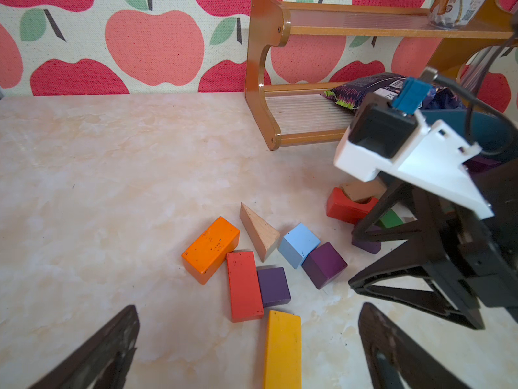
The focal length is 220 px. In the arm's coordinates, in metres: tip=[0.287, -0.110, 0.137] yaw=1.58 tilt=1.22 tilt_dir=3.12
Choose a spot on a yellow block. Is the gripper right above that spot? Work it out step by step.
Yellow block: at (283, 349)
Where the gripper would land: (233, 358)
Gap right in the image ~ 0.041 m
Gap up in the image ~ 0.004 m
Image right, in the arm's axes = (cos(yaw), sin(yaw)) = (cos(1.58), sin(1.58)) = (-0.009, 1.000)
Image up, in the arm's axes = (-sin(yaw), cos(yaw)) = (-1.000, -0.009)
Move = gap right * image right + gap up * image up = 0.041 * (-0.009, 1.000) + 0.004 * (-1.000, -0.009) = (-0.004, 0.041) m
Goal = tip + move = (0.287, -0.110) + (-0.004, 0.041) = (0.283, -0.069) m
Length of the move = sqrt((-0.004)**2 + 0.041**2) = 0.041 m
Lined up (within 0.02 m)? 0.041 >= 0.02, so no
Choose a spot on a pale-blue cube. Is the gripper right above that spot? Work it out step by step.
Pale-blue cube: at (300, 241)
Where the gripper would land: (233, 358)
Gap right in the image ~ 0.068 m
Gap up in the image ~ 0.093 m
Image right, in the arm's axes = (cos(yaw), sin(yaw)) = (cos(1.58), sin(1.58)) = (-0.009, 1.000)
Image up, in the arm's axes = (-sin(yaw), cos(yaw)) = (-1.000, -0.009)
Move = gap right * image right + gap up * image up = 0.068 * (-0.009, 1.000) + 0.093 * (-1.000, -0.009) = (-0.094, 0.067) m
Goal = tip + move = (0.287, -0.110) + (-0.094, 0.067) = (0.193, -0.043) m
Length of the move = sqrt((-0.094)**2 + 0.067**2) = 0.115 m
Lined up (within 0.02 m)? 0.115 >= 0.02, so no
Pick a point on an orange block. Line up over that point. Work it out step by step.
Orange block: at (203, 257)
Where the gripper would land: (233, 358)
Gap right in the image ~ -0.033 m
Gap up in the image ~ 0.072 m
Image right, in the arm's axes = (cos(yaw), sin(yaw)) = (cos(1.58), sin(1.58)) = (-0.009, 1.000)
Image up, in the arm's axes = (-sin(yaw), cos(yaw)) = (-1.000, -0.009)
Move = gap right * image right + gap up * image up = -0.033 * (-0.009, 1.000) + 0.072 * (-1.000, -0.009) = (-0.072, -0.034) m
Goal = tip + move = (0.287, -0.110) + (-0.072, -0.034) = (0.215, -0.144) m
Length of the move = sqrt((-0.072)**2 + (-0.034)**2) = 0.080 m
Lined up to begin with (within 0.02 m)? 0.080 >= 0.02, so no
